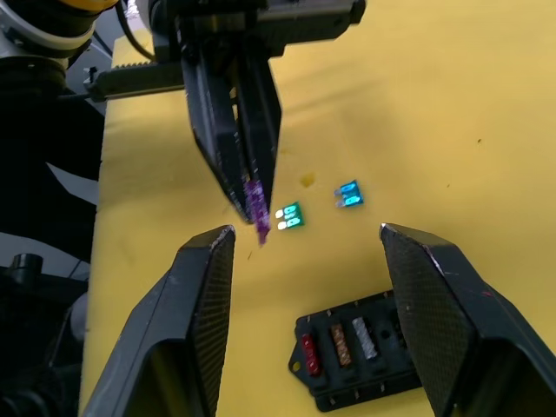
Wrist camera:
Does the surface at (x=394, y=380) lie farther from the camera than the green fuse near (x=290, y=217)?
No.
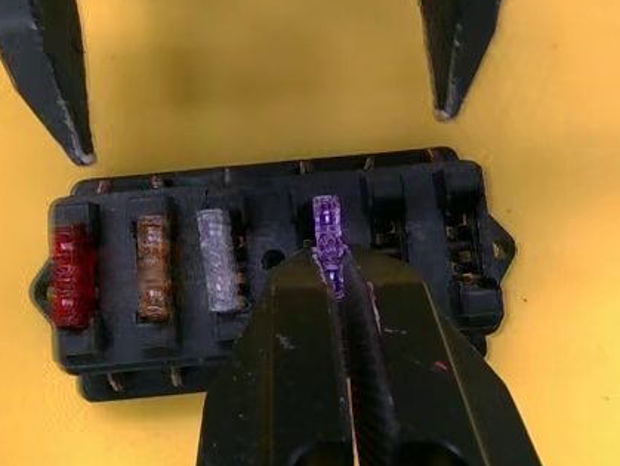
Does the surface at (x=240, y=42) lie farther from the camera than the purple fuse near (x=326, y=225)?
Yes.
